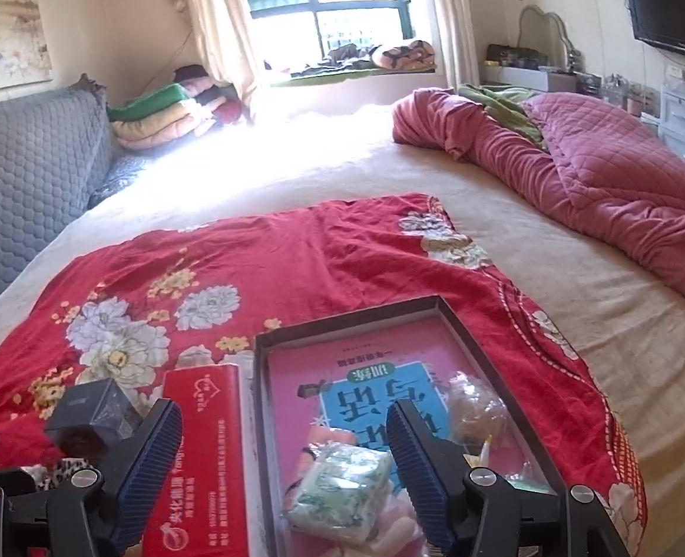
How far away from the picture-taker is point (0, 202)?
73.0 cm

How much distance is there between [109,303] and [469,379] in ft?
1.95

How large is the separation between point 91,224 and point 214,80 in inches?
74.25

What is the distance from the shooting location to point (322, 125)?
1.63 metres

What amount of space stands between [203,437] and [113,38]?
10.441ft

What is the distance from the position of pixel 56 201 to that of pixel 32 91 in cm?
78.5

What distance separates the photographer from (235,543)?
16.5 centimetres

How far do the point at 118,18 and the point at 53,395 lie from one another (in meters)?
3.05

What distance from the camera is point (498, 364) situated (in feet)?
1.18

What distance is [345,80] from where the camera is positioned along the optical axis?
2.69 meters

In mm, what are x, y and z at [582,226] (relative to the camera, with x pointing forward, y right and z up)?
(580, 462, 106)

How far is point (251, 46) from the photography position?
86.89 inches

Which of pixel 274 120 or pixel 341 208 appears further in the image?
pixel 274 120

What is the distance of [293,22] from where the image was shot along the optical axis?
2.91m

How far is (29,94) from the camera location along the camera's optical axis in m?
1.09

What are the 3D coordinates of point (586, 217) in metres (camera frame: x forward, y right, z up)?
(0.568, 0.464, 0.123)

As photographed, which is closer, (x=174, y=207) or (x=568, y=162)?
(x=568, y=162)

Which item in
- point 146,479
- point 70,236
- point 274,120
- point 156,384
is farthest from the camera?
point 274,120

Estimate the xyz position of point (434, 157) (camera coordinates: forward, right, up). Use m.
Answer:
(1.029, 0.284, 0.361)

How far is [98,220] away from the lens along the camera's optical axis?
0.97 m

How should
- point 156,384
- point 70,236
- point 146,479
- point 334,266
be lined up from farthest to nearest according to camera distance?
point 70,236 → point 334,266 → point 156,384 → point 146,479

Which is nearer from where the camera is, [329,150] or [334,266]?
[334,266]

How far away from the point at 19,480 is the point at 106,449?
23.1 cm
